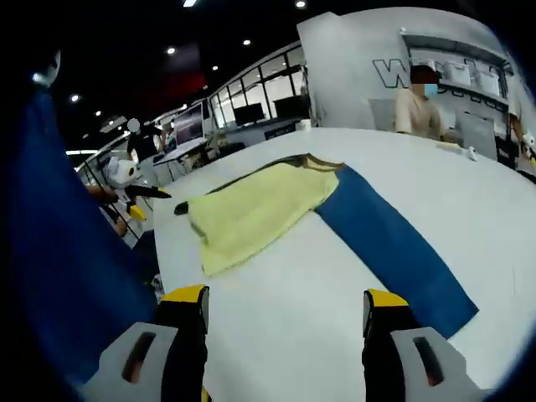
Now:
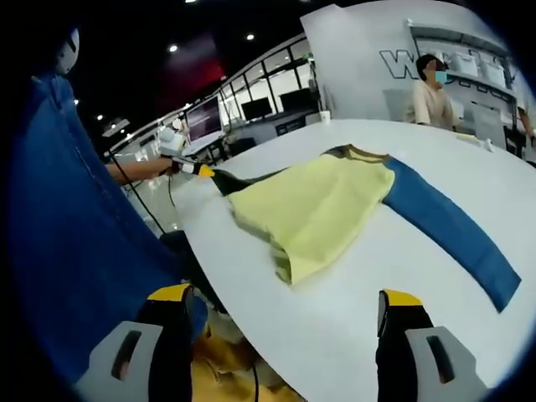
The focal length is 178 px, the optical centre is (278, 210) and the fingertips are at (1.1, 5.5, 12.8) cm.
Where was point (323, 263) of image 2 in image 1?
[232, 260]
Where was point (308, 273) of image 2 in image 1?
[222, 268]
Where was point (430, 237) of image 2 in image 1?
[348, 246]
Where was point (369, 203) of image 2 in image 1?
[299, 211]
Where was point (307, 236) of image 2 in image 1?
[230, 238]
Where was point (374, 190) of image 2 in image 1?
[310, 199]
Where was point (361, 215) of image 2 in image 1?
[285, 222]
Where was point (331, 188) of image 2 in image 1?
[271, 196]
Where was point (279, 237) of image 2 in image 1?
[210, 238]
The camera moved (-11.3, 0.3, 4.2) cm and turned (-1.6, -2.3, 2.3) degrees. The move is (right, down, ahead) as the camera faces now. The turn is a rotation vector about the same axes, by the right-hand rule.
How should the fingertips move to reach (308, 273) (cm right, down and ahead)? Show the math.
Same point in image 1: (222, 268)
Lens distortion: too large to triangulate
Depth ~ 20.5 cm
Right of the camera ~ 3.6 cm
Down from the camera ~ 7.7 cm
Offset = (right, down, depth) - fingertips = (3.6, 7.7, 20.5) - (1.1, 5.5, 12.8) = (2.5, 2.2, 7.7) cm
Between the fingers? no
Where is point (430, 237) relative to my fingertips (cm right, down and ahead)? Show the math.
Same point in image 1: (348, 246)
Lens distortion: too large to triangulate
Depth ~ 19.6 cm
Right of the camera ~ 23.0 cm
Down from the camera ~ 4.1 cm
Offset = (right, down, depth) - fingertips = (23.0, 4.1, 19.6) - (1.1, 5.5, 12.8) = (21.9, -1.4, 6.8) cm
Between the fingers? no
